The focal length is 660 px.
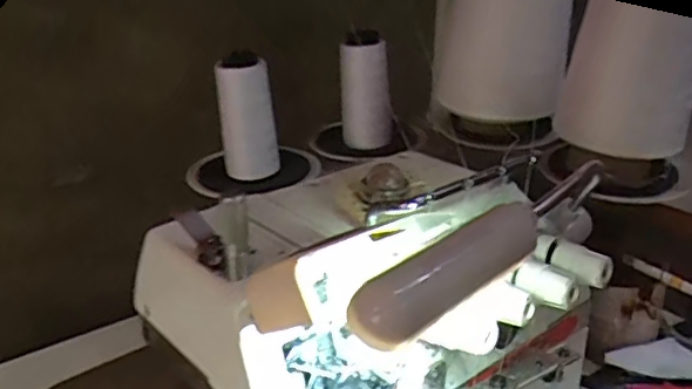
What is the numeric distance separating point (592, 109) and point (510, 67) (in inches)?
3.38

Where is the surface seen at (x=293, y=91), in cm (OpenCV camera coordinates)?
(-6.7, -13.1, 83.5)

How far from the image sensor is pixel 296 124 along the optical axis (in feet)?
2.857

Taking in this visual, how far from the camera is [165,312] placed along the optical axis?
1.073 feet

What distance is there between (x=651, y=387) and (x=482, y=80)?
35.4cm

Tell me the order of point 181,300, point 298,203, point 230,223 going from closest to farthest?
point 230,223
point 181,300
point 298,203

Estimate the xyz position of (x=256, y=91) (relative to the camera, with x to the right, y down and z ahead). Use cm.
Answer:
(-7.9, -9.1, 58.0)

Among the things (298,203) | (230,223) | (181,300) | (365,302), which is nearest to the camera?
(365,302)

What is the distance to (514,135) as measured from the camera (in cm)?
57.1

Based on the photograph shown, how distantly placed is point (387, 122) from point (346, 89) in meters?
0.056

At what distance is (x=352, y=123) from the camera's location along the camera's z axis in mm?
693

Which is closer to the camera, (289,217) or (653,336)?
(289,217)

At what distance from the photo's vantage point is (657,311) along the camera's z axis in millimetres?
538

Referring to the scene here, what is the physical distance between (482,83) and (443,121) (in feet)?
0.419

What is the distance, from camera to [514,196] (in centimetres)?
37.2

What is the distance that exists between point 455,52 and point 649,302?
33.6 centimetres

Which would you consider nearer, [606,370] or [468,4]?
[606,370]

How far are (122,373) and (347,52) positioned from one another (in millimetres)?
399

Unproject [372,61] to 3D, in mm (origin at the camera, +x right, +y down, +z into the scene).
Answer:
(26, -130, 639)

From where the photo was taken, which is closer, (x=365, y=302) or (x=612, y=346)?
(x=365, y=302)

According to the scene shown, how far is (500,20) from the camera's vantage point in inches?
22.28

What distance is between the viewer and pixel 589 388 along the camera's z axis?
512 millimetres

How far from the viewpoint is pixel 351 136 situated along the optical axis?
2.297 feet
